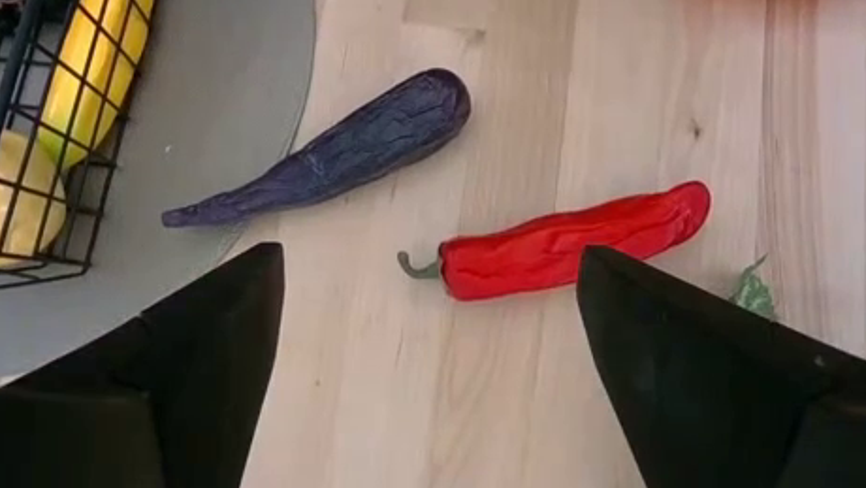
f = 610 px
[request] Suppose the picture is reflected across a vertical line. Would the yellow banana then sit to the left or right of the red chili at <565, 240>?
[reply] Right
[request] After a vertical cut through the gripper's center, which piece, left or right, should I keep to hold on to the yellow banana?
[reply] Left
